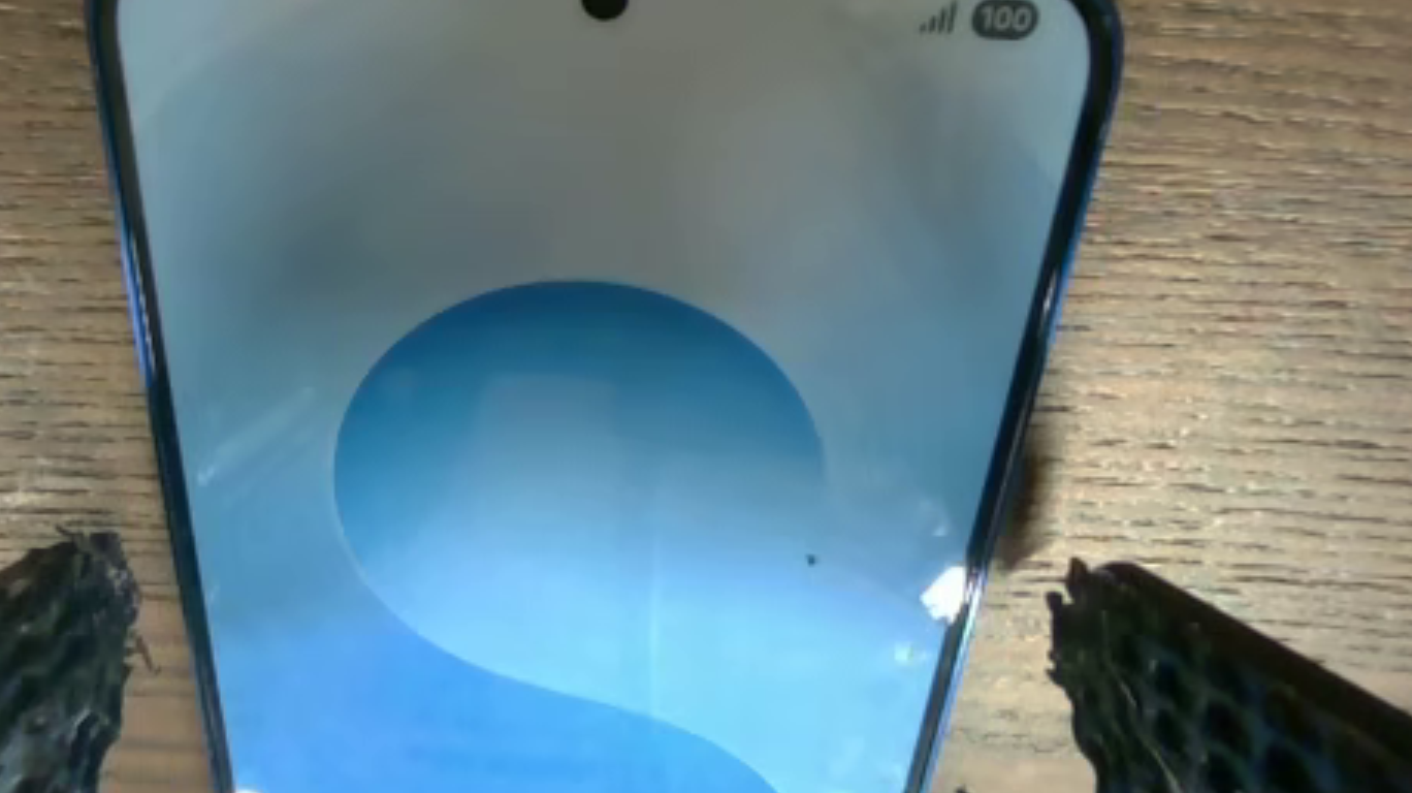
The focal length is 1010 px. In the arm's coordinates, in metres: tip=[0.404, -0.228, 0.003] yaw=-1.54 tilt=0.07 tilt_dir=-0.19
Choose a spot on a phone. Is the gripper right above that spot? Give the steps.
Phone: pixel (599, 190)
Where the gripper would land: (608, 608)
Error right in the picture ≈ -0.001 m
Error up in the picture ≈ 0.043 m
Picture right, in the arm's axes = (cos(yaw), sin(yaw)) = (cos(-1.54), sin(-1.54)) = (0.031, -1.000)
Picture up, in the arm's axes = (-sin(yaw), cos(yaw)) = (1.000, 0.031)
Move = error right × picture right + error up × picture up = -0.001 × (0.031, -1.000) + 0.043 × (1.000, 0.031) = (0.043, 0.002) m
Target = tip + move = (0.404, -0.228) + (0.043, 0.002) = (0.447, -0.226) m
Length of the move = √(0.043² + 0.002²) = 0.043 m
Lined up (within 0.02 m)? 0.043 ≥ 0.02, so no
